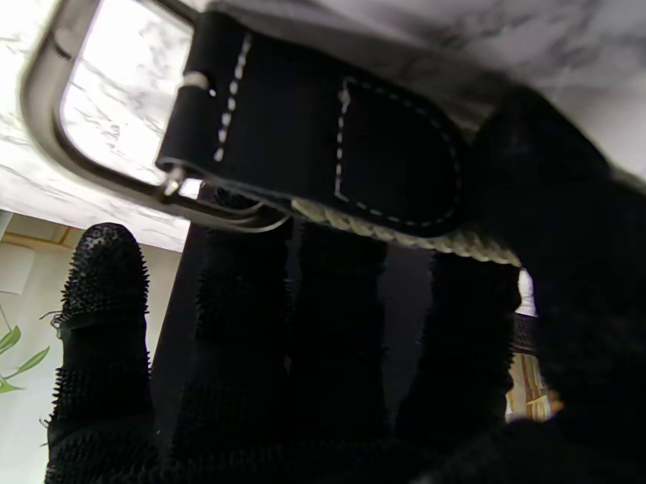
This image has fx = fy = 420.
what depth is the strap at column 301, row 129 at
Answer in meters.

0.075 meters

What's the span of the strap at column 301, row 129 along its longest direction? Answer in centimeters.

5.8 centimeters

